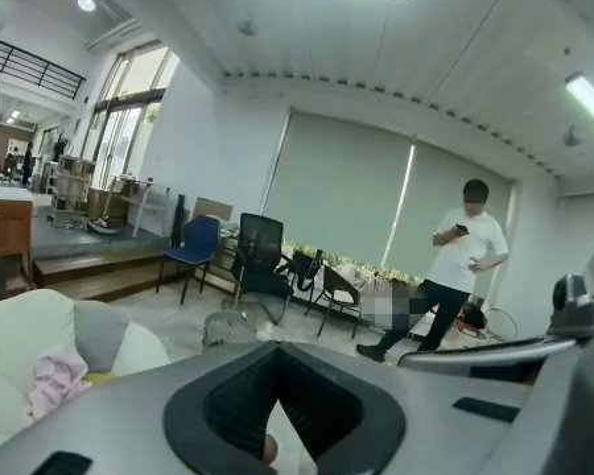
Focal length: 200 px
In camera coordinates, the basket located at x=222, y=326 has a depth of 115.9 cm.
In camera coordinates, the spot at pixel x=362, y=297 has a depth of 231.2 cm.
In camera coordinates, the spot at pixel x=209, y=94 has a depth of 261.9 cm.
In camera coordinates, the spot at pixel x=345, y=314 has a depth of 239.2 cm.
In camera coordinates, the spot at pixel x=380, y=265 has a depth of 251.4 cm.
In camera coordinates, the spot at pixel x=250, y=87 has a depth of 237.6 cm.
